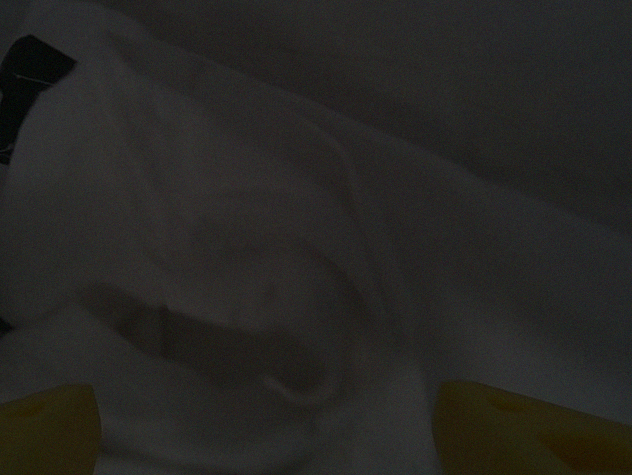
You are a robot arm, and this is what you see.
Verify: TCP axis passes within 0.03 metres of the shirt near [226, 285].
yes

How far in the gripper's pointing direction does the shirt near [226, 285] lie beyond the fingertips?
about 0.065 metres

